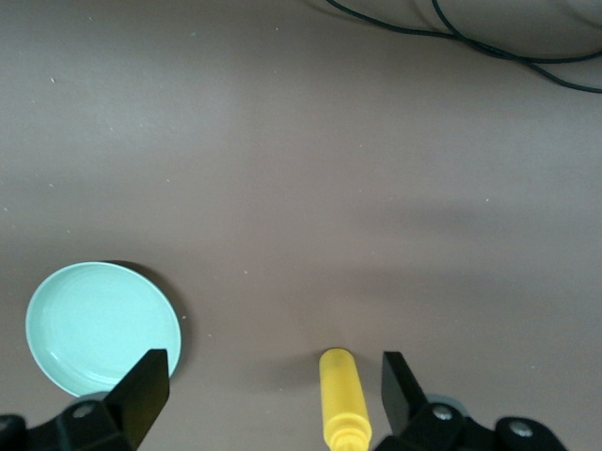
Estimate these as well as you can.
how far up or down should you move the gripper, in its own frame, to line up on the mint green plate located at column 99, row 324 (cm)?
The gripper should go 10.7 centimeters down.
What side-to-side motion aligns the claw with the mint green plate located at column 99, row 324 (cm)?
Around 25.8 centimeters to the left.
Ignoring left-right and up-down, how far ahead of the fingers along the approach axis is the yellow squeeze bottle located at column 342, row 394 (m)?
0.216 meters more.
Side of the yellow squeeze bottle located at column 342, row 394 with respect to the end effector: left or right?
Right, I think.
